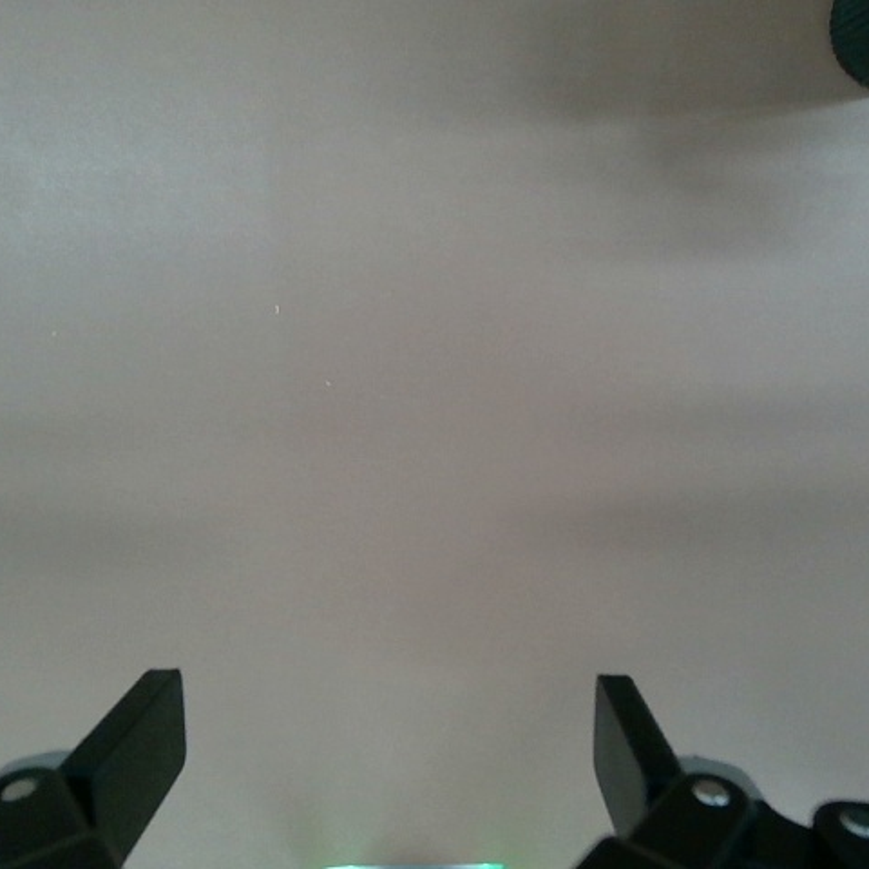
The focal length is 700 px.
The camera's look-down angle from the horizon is 76 degrees.
